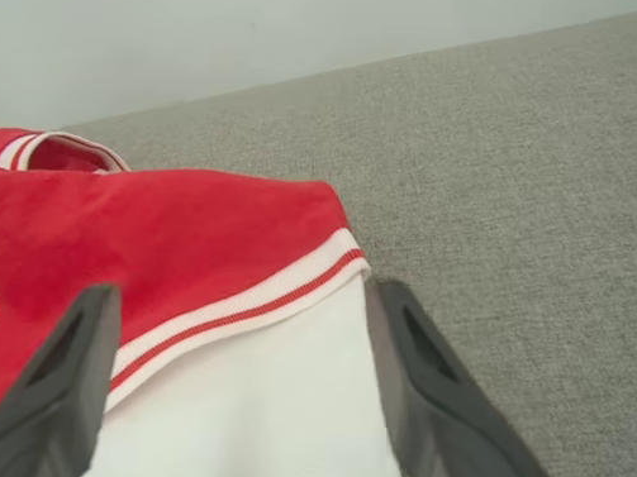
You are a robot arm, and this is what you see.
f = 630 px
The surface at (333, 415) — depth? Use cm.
16.9 centimeters
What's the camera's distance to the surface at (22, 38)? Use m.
0.512 meters
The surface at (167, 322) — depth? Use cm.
19.0 centimeters
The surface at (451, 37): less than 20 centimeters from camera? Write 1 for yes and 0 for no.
0
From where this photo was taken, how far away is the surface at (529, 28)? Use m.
0.492 meters
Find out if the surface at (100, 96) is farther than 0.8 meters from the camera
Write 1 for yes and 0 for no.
0
